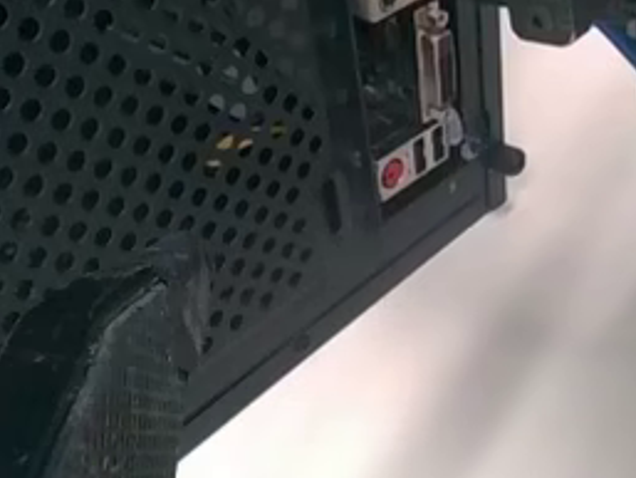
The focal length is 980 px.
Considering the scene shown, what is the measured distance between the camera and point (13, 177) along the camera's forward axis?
0.20 metres

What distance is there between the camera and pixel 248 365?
10.73 inches

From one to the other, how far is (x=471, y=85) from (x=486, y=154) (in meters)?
0.03

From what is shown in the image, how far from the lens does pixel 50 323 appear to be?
8.1 centimetres

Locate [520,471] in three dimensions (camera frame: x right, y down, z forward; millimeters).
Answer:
(52, 60, 249)

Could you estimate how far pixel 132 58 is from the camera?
208 millimetres

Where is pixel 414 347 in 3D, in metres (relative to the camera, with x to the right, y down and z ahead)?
(0.029, 0.032, 0.285)

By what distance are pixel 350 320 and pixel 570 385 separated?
0.07 meters

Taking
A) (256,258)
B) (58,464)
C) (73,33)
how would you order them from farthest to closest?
(256,258) > (73,33) > (58,464)

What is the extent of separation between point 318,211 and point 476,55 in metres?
0.07

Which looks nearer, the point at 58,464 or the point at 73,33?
the point at 58,464

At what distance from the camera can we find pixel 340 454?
26.2 centimetres

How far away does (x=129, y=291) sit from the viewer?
0.284ft

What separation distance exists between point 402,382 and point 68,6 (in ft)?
0.46

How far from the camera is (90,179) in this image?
0.21 meters

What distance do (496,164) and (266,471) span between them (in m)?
0.12

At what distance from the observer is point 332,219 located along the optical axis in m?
0.27

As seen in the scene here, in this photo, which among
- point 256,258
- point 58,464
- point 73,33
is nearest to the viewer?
point 58,464

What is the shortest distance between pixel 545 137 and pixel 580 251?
6.1cm

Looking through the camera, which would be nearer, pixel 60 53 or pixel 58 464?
pixel 58 464

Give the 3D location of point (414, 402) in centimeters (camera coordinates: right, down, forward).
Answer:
(2.7, 4.5, 27.1)

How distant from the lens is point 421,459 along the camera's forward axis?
256mm
